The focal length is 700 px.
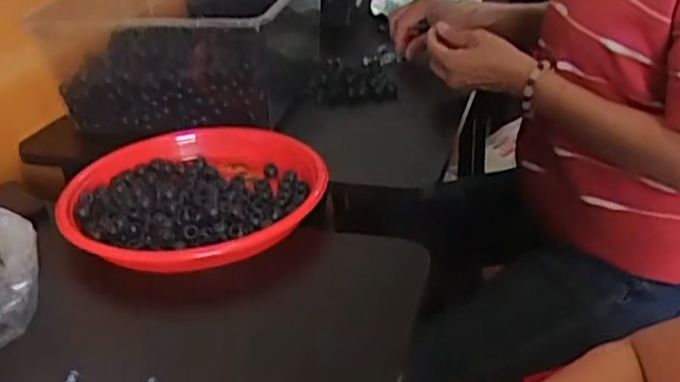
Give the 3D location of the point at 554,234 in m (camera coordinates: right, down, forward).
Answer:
(0.277, 0.057, 0.904)

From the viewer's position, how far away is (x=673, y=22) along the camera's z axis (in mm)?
685

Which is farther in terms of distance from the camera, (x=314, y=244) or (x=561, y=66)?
(x=561, y=66)

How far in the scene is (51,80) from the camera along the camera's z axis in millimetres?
808

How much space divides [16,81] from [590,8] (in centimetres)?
62.5

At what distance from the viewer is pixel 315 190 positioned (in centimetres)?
63.5

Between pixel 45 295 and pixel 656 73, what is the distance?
0.635m

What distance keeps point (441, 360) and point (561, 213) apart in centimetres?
24.2

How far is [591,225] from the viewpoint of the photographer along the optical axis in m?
0.847

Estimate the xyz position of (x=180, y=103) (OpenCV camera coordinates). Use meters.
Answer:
(-0.177, -0.097, 0.775)

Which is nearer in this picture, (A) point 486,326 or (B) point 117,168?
(B) point 117,168

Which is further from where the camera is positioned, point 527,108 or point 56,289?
point 527,108

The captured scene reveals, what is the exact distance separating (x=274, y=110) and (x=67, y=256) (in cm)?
35.3

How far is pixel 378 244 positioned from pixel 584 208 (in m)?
0.371

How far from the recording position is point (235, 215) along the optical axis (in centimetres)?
59.2

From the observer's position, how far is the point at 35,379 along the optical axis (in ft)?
1.902

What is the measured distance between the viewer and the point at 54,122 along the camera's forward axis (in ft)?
2.664

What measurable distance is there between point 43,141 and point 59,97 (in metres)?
0.056

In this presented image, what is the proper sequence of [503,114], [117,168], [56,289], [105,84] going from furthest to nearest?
[503,114] > [105,84] > [117,168] > [56,289]

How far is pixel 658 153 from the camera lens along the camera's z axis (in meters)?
0.788

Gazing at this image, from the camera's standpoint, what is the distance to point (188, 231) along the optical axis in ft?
1.900

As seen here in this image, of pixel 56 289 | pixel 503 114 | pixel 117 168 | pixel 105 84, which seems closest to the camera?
pixel 56 289

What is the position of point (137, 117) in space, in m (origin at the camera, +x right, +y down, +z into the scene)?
(-0.235, -0.086, 0.811)
